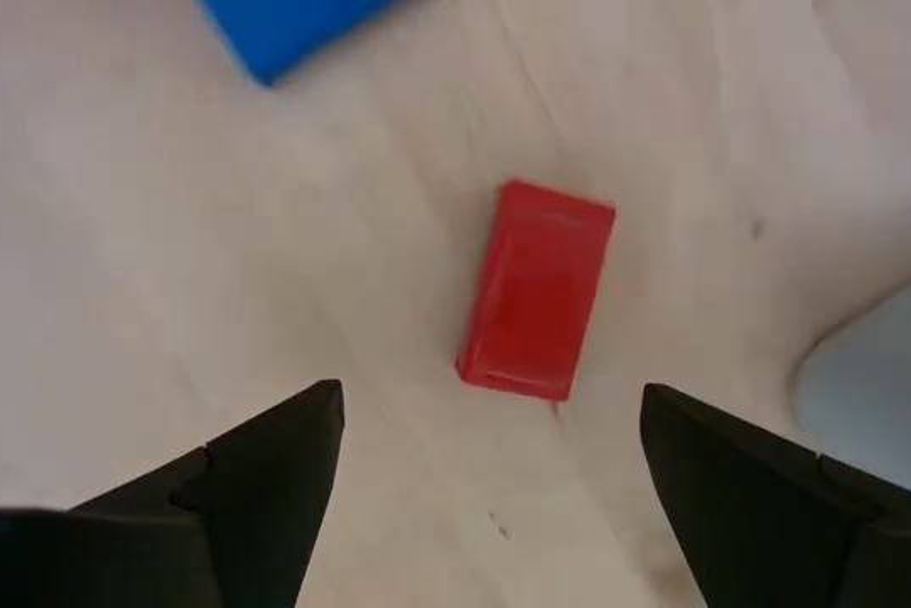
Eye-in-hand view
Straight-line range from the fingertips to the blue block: 12.0 cm.
